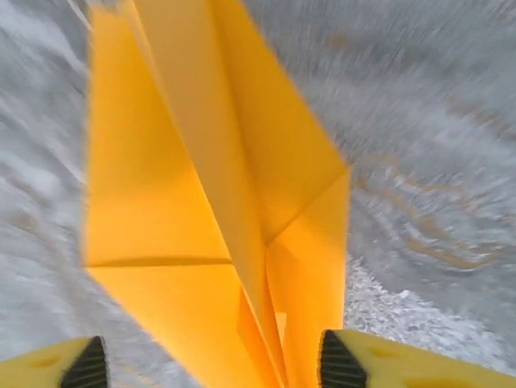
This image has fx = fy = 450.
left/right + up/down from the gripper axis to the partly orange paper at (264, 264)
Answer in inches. right 0.7 inches; down 0.8 inches
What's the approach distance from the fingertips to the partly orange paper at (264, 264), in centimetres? 6.1 centimetres
